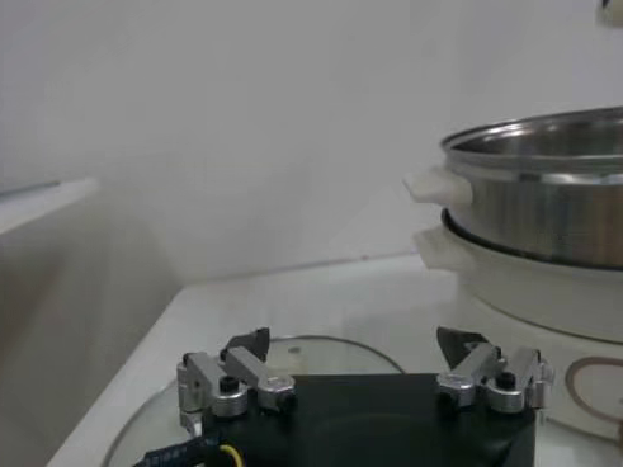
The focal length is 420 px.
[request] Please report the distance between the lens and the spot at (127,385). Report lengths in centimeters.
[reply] About 48.4cm.
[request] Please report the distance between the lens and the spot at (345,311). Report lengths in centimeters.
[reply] About 56.3cm.
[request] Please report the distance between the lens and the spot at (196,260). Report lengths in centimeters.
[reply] About 73.1cm.
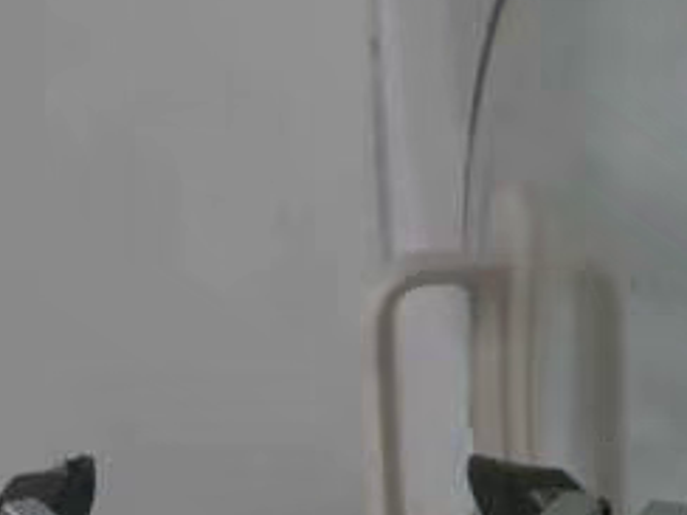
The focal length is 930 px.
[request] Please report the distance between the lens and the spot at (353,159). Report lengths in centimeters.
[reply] About 62.7cm.
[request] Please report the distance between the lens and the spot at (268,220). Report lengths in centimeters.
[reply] About 62.6cm.
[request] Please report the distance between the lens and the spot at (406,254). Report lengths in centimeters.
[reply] About 58.3cm.
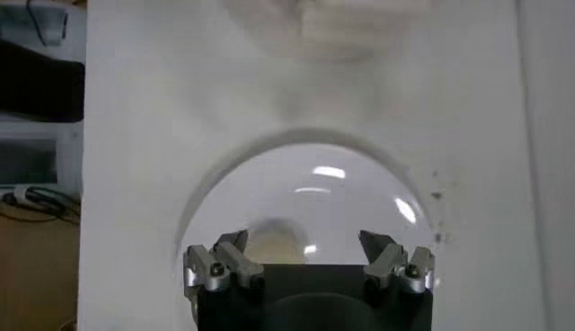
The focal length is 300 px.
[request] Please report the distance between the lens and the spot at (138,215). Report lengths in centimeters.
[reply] About 34.1cm.
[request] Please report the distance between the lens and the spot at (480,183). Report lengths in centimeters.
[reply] About 40.1cm.
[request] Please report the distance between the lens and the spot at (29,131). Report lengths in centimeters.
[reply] About 81.6cm.
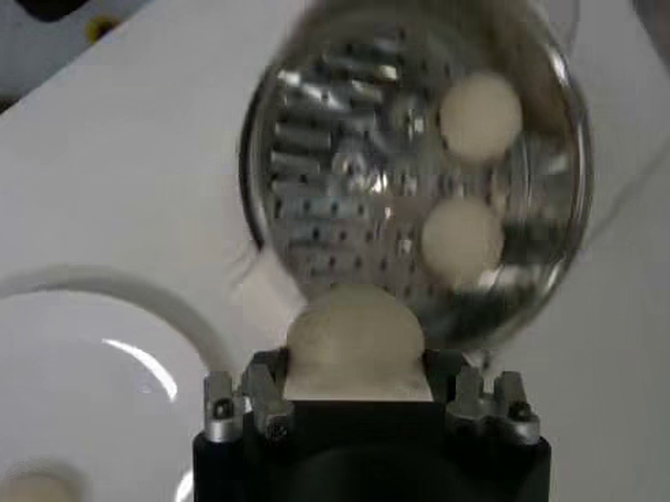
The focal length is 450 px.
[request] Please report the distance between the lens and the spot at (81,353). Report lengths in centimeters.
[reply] About 44.6cm.
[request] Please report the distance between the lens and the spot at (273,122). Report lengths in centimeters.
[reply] About 35.2cm.
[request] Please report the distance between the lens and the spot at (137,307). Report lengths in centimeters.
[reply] About 44.0cm.
